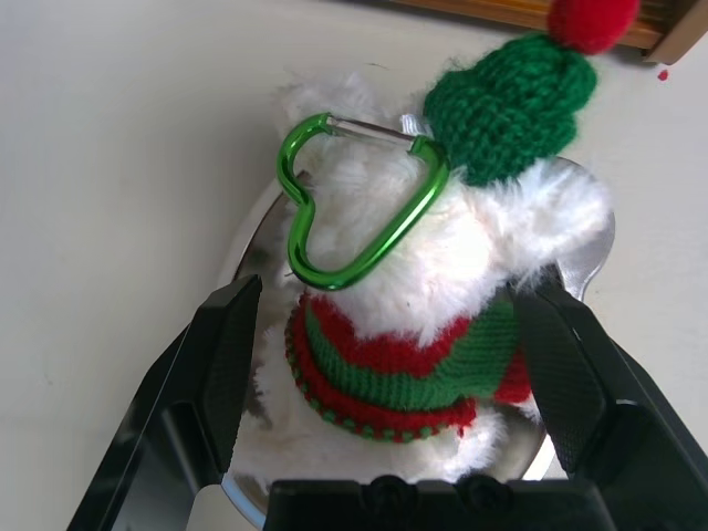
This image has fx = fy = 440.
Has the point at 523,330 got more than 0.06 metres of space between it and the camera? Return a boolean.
True

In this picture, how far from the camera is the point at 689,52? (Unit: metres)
Approx. 0.175 metres

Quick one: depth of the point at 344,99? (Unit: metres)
Approx. 0.102 metres

